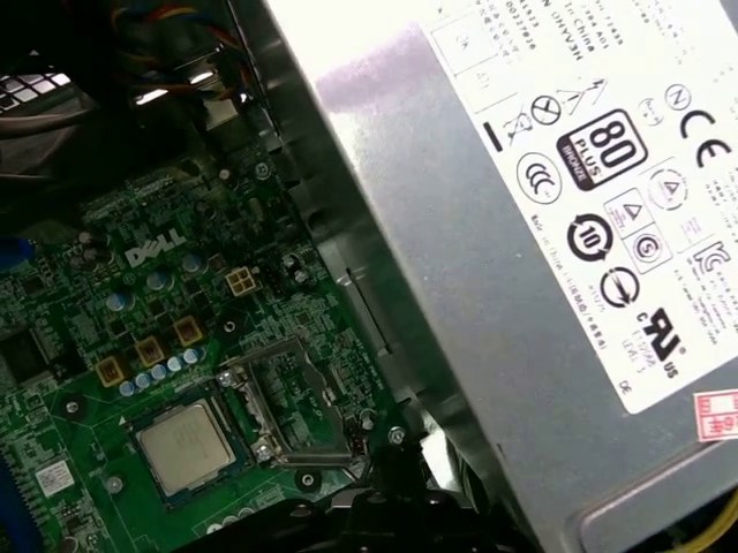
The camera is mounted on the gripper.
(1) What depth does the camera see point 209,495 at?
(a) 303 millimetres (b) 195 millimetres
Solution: (b) 195 millimetres
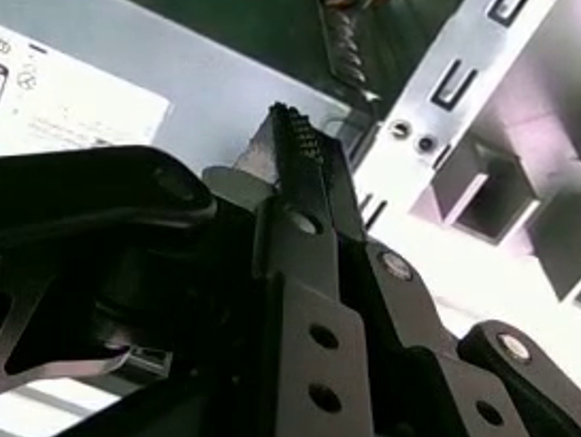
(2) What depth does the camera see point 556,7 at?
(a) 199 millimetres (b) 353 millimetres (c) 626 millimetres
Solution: (b) 353 millimetres
